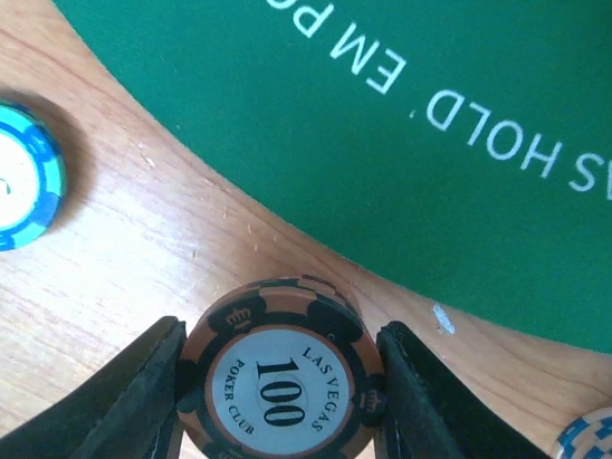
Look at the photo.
### What's the camera depth reading for the chip at (280,366)? Answer in m. A rough figure will do.
0.08 metres

